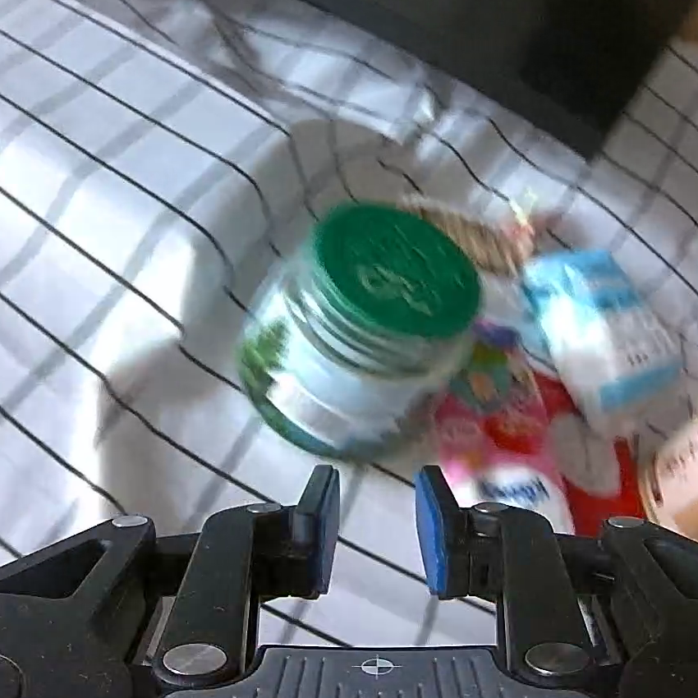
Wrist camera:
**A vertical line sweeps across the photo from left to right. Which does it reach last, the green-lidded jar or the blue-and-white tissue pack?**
the blue-and-white tissue pack

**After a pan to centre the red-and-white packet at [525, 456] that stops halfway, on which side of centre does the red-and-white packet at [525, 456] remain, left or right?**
right

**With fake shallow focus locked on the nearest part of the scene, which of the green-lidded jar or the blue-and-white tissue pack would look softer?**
the blue-and-white tissue pack

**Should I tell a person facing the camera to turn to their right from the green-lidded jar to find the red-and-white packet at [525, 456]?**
no

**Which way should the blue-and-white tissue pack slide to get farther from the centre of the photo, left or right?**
right

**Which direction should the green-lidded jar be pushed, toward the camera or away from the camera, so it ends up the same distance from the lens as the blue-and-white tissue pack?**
away from the camera

